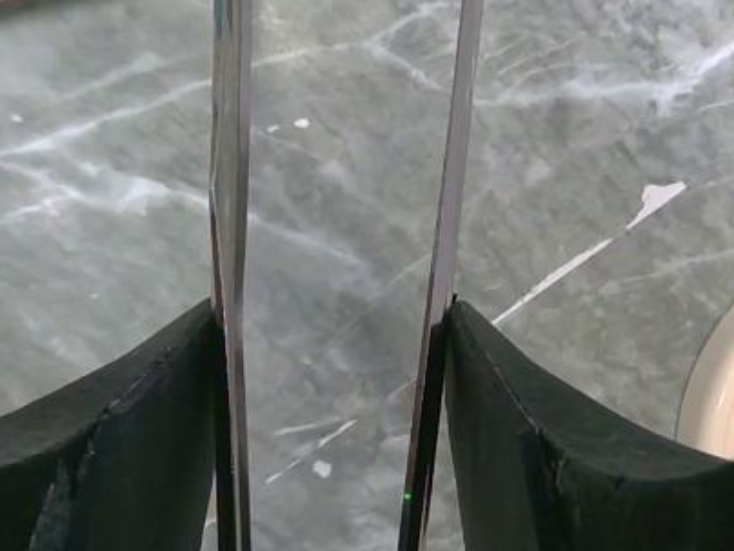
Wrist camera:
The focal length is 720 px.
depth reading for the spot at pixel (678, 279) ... 0.28 metres
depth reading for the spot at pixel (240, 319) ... 0.26 metres
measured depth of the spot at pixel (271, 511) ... 0.27 metres
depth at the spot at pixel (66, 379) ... 0.25 metres
